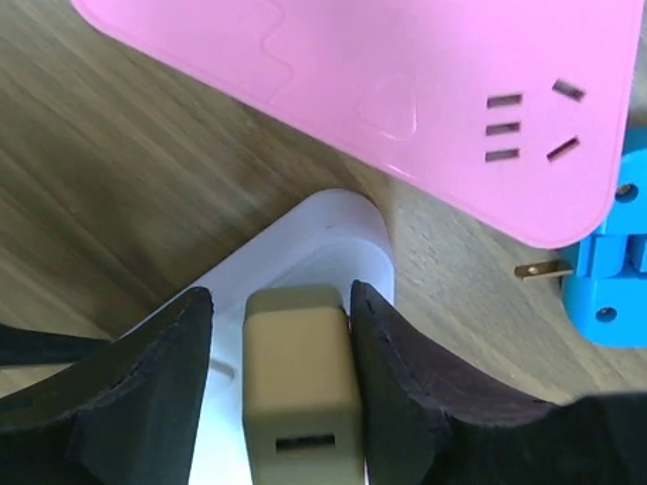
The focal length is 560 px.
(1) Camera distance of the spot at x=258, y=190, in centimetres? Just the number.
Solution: 17.8
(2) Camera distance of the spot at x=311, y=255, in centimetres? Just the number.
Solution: 15.3
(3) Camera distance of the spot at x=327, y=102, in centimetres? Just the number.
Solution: 11.9
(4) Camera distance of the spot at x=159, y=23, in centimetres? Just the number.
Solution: 10.9
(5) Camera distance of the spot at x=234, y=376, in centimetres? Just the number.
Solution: 16.5
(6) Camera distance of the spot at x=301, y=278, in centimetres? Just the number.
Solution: 15.4
